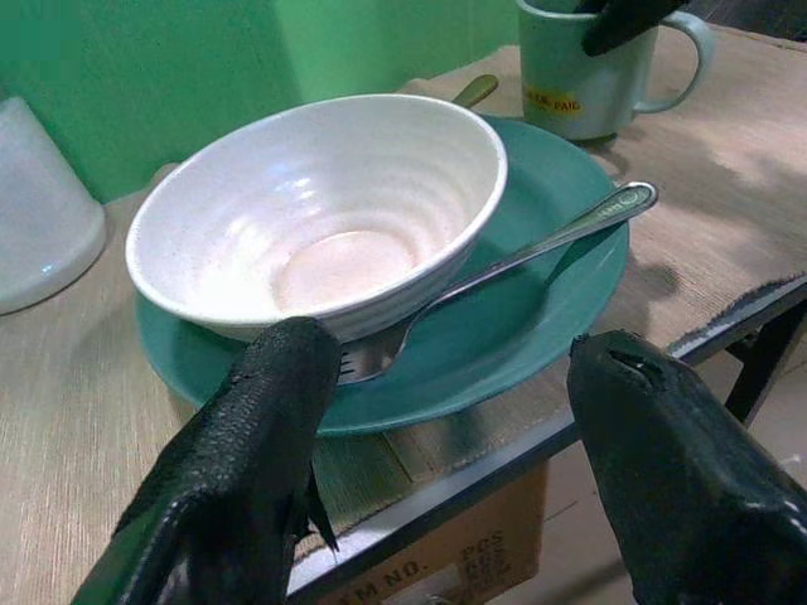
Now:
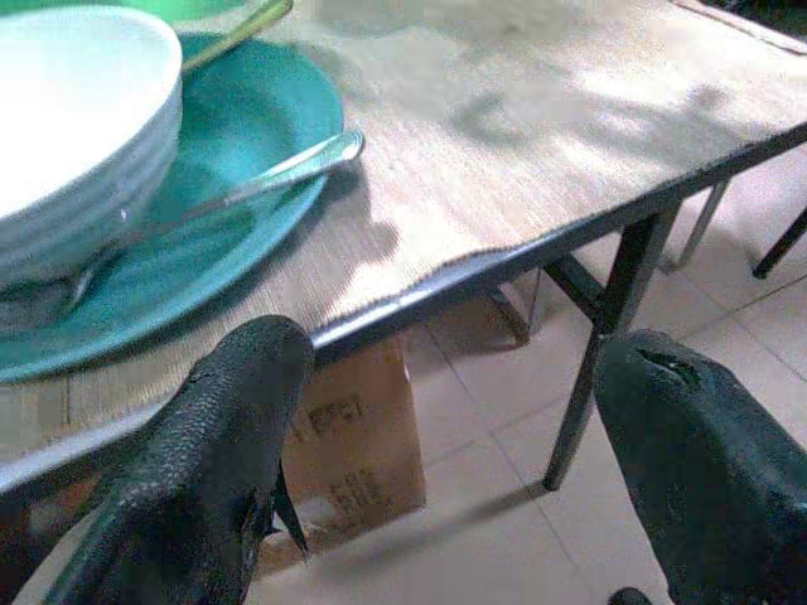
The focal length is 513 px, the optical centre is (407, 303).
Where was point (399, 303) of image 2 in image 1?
[705, 336]
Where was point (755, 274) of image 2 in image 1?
out of view
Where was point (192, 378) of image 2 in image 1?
on the gripper
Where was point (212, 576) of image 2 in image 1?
on the gripper
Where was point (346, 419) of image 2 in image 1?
hidden
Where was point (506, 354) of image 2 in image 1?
hidden
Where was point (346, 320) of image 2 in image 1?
hidden
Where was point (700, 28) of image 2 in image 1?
out of view
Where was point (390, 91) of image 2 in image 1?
hidden
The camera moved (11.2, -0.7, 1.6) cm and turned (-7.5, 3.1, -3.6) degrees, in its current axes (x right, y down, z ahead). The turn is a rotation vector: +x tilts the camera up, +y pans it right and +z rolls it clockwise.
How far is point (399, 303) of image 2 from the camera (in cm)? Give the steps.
In image 1: (705, 336)
Lens distortion: small
Without the rotation = (705, 336) rotated by (7.5, -3.1, 3.6) degrees = (668, 286)
Parallax in x = 668 − 399 = 269 px
Pixels from centre = 668 − 407 = 261 px
Depth = (focal length × move right − pixels from centre × move ahead) / parallax = (513 × 11.2 − 261 × 1.6) / 269 = (5745.6 − 417.6) / 269 = 5328 / 269 = 19.8 cm
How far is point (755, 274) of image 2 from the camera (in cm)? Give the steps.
In image 1: out of view, so can't triangulate
Depth ≈ 93.5 cm
